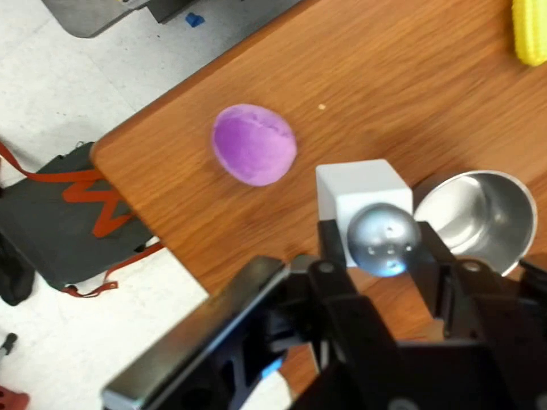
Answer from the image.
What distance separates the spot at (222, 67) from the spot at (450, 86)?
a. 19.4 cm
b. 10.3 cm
a

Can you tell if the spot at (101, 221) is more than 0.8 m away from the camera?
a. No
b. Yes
b

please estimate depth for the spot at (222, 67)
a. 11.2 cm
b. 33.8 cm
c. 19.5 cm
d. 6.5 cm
b

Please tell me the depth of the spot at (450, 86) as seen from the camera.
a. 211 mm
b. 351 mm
b

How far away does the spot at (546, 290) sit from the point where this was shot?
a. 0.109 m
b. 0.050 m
a

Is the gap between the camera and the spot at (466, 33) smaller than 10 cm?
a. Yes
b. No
b

